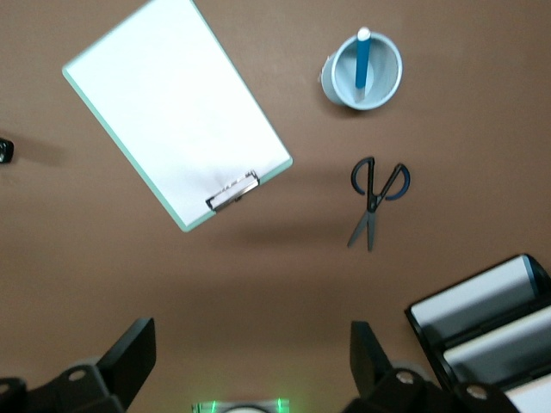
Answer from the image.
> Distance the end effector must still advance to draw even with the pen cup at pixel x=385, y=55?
300 mm.
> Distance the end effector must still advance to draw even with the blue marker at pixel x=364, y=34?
256 mm.
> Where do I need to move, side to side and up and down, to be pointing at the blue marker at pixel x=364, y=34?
116 mm to the right, then 237 mm up.
